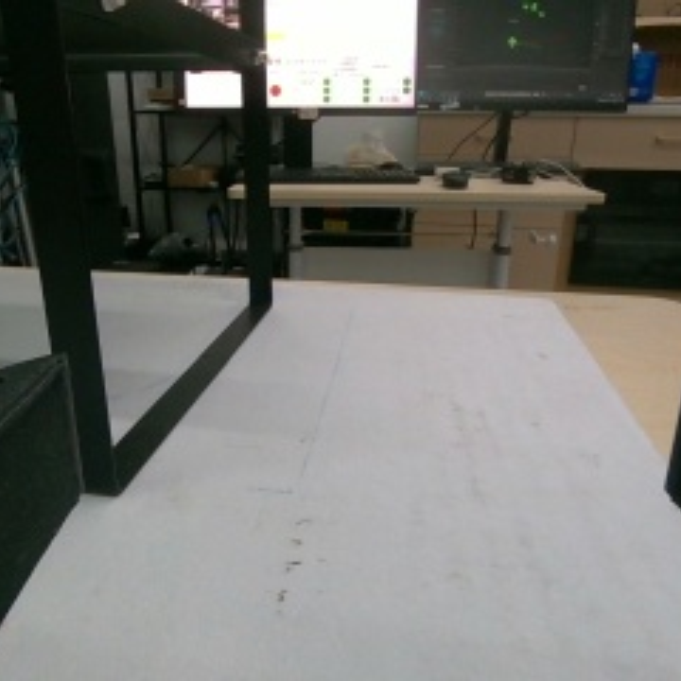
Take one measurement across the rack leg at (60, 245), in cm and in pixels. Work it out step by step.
Actual size ≈ 1.5 cm
Edge pixels: (35, 249), (86, 242)
Size in pixels = sqrt((86 - 35)^2 + (249 - 242)^2) = 51 px
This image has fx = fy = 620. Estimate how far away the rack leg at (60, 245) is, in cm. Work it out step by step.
Depth = focal length * actual size / size in pixels = 620 * 1.5 / 51 = 18.2 cm
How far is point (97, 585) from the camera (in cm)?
16.1
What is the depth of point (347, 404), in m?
0.263
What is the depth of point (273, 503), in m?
0.196
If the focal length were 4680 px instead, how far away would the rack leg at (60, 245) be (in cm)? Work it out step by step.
Depth = focal length * actual size / size in pixels = 4680 * 1.5 / 51 = 137.6 cm
